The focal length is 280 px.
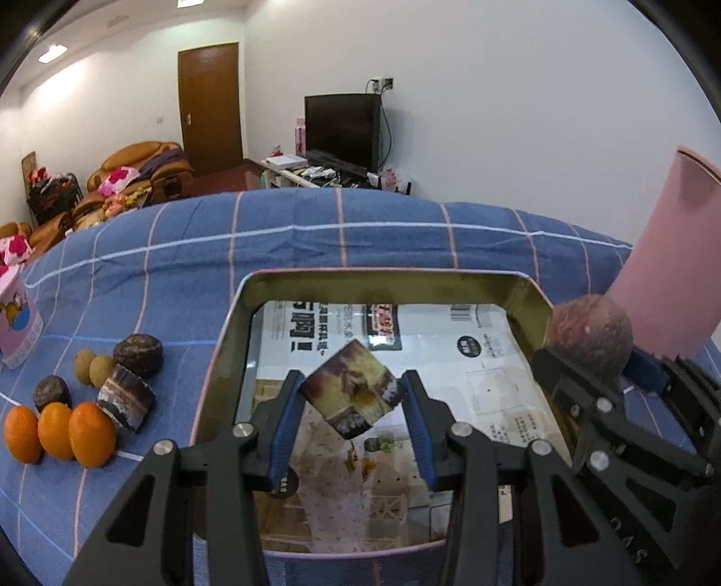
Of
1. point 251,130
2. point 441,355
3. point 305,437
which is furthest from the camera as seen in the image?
point 251,130

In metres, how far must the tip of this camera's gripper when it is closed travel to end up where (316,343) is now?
0.06

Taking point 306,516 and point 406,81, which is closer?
point 306,516

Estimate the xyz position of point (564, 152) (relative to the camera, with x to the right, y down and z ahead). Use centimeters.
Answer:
(74.6, -54.7, 63.1)

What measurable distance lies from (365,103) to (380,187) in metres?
0.49

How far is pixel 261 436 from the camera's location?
7.5 cm

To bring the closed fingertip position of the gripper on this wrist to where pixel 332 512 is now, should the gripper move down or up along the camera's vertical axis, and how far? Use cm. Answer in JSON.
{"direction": "down", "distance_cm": 6.2}

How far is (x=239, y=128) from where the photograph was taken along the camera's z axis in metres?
3.25

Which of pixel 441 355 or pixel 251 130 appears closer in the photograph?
pixel 441 355

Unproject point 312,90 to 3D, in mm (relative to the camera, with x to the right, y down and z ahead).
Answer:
(-313, -1740, 1690)

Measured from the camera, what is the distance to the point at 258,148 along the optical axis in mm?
3074

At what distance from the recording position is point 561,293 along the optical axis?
219 mm

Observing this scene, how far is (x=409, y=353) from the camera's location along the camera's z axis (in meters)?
0.18

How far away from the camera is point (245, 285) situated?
15.9 centimetres

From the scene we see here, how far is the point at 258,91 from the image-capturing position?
8.244 ft

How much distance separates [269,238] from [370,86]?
1.56 meters

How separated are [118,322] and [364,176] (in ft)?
4.50

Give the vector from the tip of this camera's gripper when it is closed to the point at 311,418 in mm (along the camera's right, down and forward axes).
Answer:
(-22, 26, 13)

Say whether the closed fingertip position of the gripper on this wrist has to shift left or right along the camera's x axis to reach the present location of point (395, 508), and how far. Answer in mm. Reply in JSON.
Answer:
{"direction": "right", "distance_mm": 21}

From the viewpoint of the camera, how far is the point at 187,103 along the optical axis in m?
2.52

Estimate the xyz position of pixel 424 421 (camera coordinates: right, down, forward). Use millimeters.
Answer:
(23, 36, 82)

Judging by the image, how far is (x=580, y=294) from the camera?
222mm

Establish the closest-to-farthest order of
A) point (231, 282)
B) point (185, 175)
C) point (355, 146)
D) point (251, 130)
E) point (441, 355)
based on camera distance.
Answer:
point (441, 355) < point (231, 282) < point (355, 146) < point (185, 175) < point (251, 130)

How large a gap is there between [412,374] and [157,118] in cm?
437.8

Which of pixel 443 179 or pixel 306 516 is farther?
pixel 443 179

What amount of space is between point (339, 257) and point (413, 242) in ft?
0.20

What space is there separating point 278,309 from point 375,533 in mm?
150
